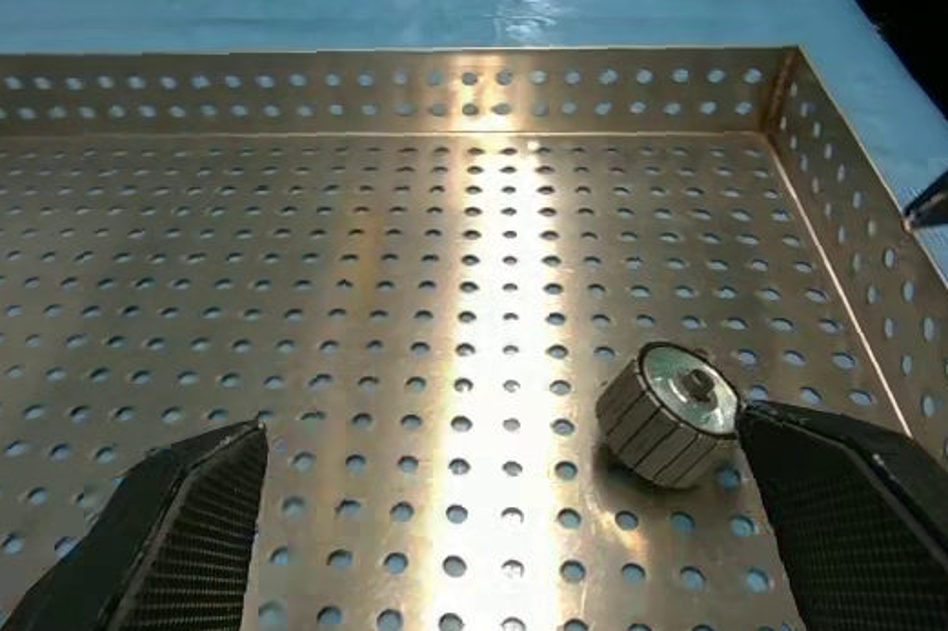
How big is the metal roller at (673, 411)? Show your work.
Physical size ~ 3.6 cm
Opposite edges: (626, 464), (714, 367)
Apparent size = sqrt((714 - 626)**2 + (464 - 367)**2) = 131 px
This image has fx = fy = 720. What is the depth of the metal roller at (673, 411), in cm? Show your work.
Distance from the camera = focal length * physical size / apparent size = 720 * 3.6 / 131 = 19.8 cm
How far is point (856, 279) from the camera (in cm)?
23.6
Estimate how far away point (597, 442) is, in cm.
20.5
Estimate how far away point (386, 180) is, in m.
0.29
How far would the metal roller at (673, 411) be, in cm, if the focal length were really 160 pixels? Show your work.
Distance from the camera = focal length * physical size / apparent size = 160 * 3.6 / 131 = 4.4 cm
